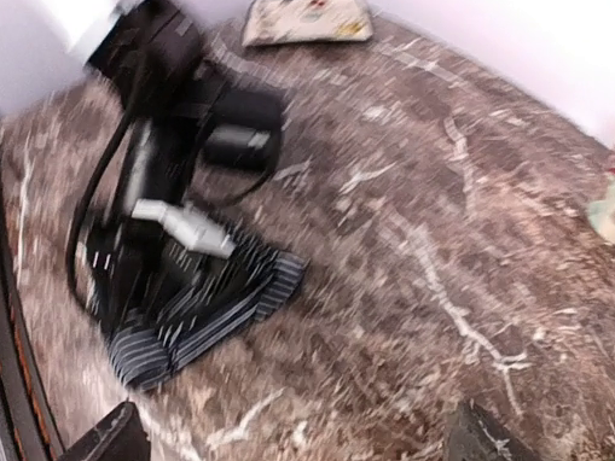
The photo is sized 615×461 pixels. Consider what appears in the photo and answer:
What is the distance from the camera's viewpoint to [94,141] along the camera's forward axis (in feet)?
1.611

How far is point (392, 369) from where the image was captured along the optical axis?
0.303 metres

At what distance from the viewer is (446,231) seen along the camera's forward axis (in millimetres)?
384

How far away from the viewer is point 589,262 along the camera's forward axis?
354mm

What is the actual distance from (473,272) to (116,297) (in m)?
0.302

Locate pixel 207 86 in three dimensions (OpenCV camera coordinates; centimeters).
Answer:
(-7.6, -11.1, 29.8)

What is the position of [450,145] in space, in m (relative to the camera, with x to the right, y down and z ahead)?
(0.168, -0.100, 0.461)

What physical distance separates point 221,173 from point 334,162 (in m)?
0.122

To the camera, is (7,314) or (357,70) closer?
(7,314)

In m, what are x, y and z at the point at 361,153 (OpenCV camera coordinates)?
(0.061, -0.085, 0.454)

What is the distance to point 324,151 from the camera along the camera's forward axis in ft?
1.500

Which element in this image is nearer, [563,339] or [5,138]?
[563,339]

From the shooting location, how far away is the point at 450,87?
539 millimetres

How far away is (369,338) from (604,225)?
0.935ft

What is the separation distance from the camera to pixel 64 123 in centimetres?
52.5

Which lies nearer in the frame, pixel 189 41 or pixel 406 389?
pixel 189 41

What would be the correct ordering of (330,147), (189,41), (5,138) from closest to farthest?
(189,41) < (330,147) < (5,138)

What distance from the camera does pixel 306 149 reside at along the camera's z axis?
1.509 ft

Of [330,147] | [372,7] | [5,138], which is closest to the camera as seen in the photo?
[330,147]

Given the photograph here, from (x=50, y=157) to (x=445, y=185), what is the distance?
49.8 centimetres

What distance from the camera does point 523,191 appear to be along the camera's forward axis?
0.414m

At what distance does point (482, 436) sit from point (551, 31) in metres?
0.609

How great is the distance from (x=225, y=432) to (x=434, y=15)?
0.706m
